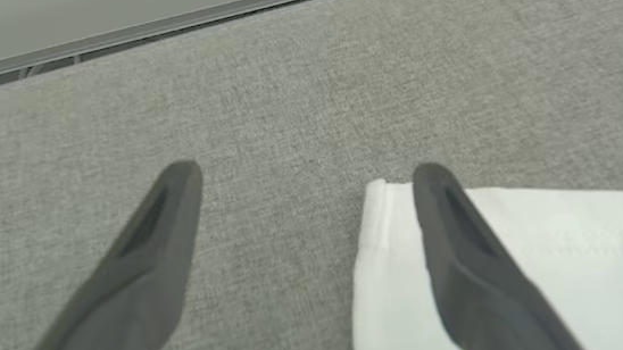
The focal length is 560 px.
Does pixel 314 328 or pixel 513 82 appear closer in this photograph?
pixel 314 328

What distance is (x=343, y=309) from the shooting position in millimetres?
150

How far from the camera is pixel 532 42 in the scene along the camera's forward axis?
187 mm

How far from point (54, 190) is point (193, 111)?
50 mm

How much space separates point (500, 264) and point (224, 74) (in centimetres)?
13.7

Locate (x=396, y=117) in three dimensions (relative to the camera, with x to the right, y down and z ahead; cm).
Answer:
(2.7, -1.8, 17.7)

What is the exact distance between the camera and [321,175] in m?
0.170

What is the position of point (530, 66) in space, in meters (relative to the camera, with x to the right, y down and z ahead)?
(0.073, -0.036, 0.181)

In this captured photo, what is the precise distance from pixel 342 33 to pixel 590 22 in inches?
3.43

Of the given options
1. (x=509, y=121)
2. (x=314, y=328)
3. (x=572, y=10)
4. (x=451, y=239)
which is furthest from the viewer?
(x=572, y=10)

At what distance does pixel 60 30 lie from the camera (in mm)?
520

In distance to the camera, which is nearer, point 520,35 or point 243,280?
point 243,280

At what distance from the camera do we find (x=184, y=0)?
1.713 ft

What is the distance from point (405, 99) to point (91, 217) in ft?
0.345

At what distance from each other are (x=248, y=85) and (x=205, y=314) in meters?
0.079

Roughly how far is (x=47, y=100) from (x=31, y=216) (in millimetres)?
47

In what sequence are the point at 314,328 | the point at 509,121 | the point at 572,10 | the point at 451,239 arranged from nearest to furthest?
the point at 451,239 → the point at 314,328 → the point at 509,121 → the point at 572,10

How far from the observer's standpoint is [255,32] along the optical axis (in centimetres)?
20.5

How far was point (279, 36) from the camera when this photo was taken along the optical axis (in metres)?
0.202

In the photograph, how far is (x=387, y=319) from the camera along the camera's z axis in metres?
0.147

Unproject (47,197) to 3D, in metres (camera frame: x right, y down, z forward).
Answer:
(-0.083, 0.007, 0.177)

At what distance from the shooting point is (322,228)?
0.161 metres

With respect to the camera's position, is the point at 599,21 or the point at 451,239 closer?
the point at 451,239
